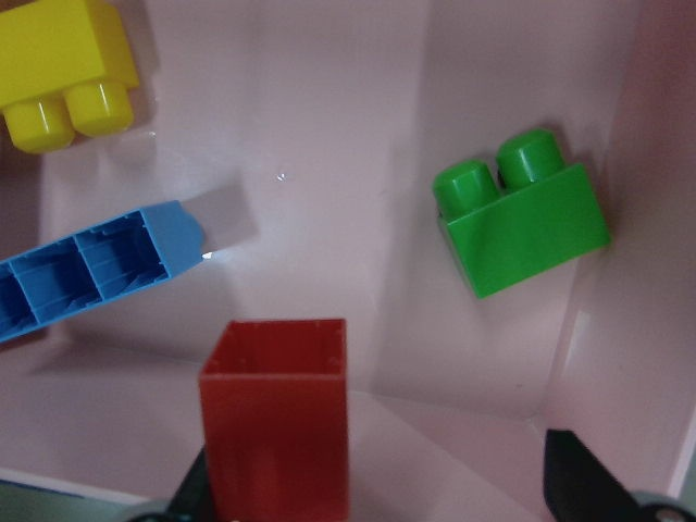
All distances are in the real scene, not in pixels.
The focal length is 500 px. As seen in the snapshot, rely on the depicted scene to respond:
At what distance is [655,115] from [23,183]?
30.3 cm

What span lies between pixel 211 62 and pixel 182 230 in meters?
0.083

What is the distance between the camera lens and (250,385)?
108mm

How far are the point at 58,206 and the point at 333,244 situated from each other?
14.5 cm

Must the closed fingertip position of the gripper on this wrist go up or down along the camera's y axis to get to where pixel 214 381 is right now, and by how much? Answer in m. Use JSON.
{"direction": "up", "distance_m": 0.034}

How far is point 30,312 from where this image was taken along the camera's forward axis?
23.3 cm

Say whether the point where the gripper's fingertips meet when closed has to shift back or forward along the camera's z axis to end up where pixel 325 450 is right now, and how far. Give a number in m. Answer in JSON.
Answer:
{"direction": "back", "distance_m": 0.046}

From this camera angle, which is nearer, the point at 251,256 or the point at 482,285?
the point at 482,285

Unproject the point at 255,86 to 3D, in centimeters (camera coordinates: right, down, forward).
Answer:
(-4.9, -8.4, 24.6)

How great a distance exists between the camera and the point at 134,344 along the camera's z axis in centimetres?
27.4

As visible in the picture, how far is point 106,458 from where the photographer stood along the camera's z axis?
7.79 inches

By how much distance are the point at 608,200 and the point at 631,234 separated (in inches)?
1.09

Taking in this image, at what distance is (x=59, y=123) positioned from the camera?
0.759 feet

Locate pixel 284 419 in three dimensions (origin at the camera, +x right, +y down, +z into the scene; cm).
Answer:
(-1.6, 3.6, 11.1)

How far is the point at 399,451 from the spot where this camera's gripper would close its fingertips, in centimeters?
7.6

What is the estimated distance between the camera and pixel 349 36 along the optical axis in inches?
9.42

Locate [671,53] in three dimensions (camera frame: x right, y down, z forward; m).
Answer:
(0.130, -0.084, 0.205)

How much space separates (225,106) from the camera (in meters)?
0.248

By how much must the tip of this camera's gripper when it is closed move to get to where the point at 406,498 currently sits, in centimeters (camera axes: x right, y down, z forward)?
(1.0, 3.6, 4.1)

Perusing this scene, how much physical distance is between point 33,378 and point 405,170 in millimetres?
207

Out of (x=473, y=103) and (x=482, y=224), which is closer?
(x=482, y=224)

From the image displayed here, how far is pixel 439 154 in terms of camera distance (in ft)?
0.811

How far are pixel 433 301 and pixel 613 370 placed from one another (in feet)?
0.288

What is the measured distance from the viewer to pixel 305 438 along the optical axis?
113 mm
